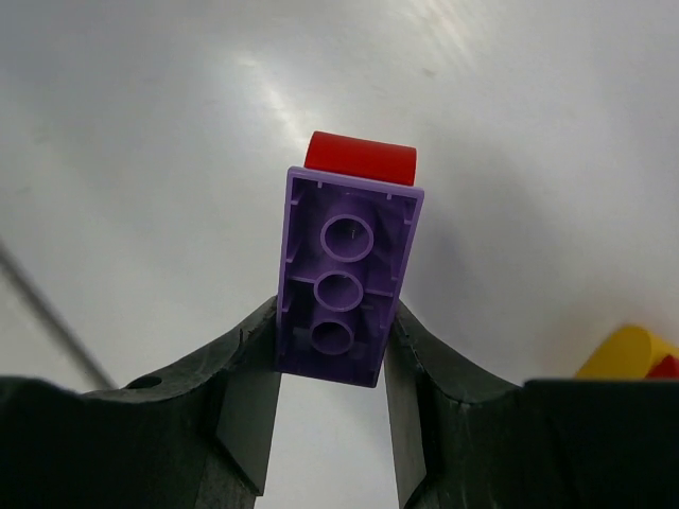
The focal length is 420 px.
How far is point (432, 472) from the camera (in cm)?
6.4
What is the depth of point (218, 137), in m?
0.214
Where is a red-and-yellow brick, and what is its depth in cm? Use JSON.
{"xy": [636, 355], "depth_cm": 18.0}
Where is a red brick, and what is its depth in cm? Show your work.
Pixel: (361, 159)
Endpoints: (307, 149), (415, 167)
Span in the image = √((415 − 307)² + (167 − 149)²) = 109 px
Real span ≈ 2.9 cm
Distance from the camera = focal length × real span / span in the image = 420 × 2.9 / 109 = 11.2 cm
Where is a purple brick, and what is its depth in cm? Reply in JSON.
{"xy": [345, 270], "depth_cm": 10.0}
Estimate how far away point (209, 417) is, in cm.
6.8
